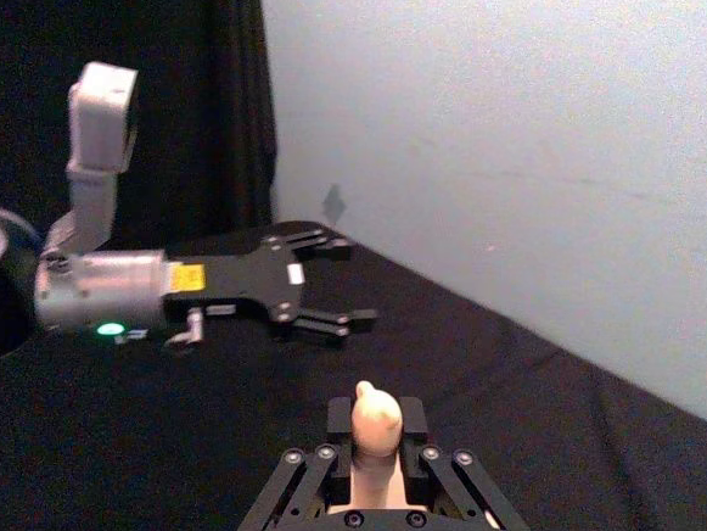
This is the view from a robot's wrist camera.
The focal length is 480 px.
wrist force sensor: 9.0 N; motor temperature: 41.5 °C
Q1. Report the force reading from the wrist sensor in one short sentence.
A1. The wrist force sensor reads 9.0 N.

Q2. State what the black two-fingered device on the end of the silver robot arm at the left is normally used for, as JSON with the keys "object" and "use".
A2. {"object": "robot gripper", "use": "grasping and holding objects"}

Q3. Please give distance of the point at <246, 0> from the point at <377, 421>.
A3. approximately 35.1 inches

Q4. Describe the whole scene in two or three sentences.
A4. A silver robot arm with a black two-fingered gripper reaches in from the left above a surface covered in black cloth. At the bottom, another black gripper has a pale, rounded object with a small knob on top between its fingers. A plain light grey-blue wall is on the right, and a dark curtain hangs at the back left.

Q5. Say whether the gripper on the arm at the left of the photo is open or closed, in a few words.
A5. It is open.

